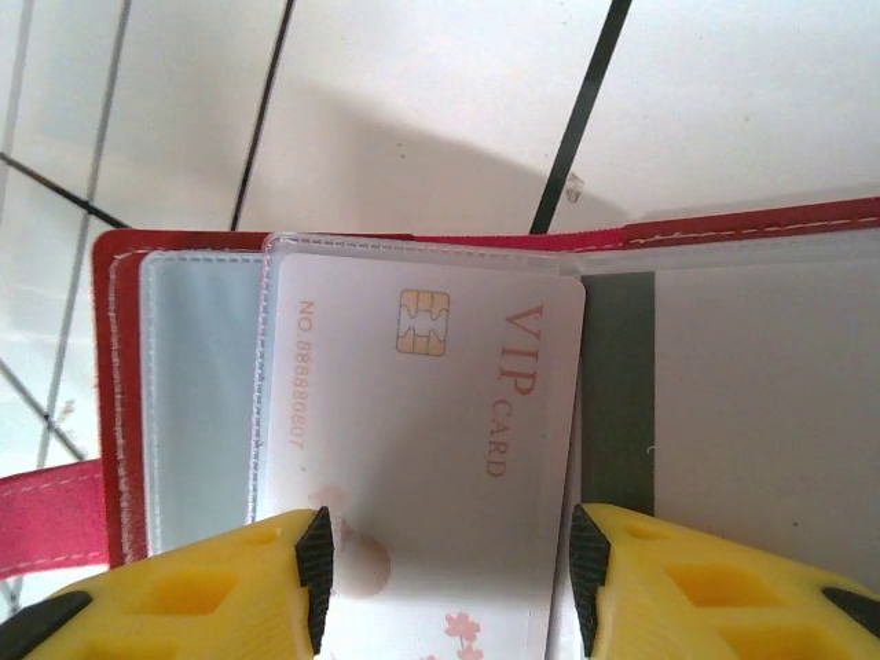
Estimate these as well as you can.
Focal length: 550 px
- lateral move to align with the red card holder at [179, 244]: Left: 0.049 m
- the pale VIP credit card at [413, 454] sideways distance from gripper: Left: 0.007 m
- end effector to the red card holder at [179, 244] axial: 0.026 m
- the pale VIP credit card at [413, 454] forward distance from tips along the tool axis: 0.008 m
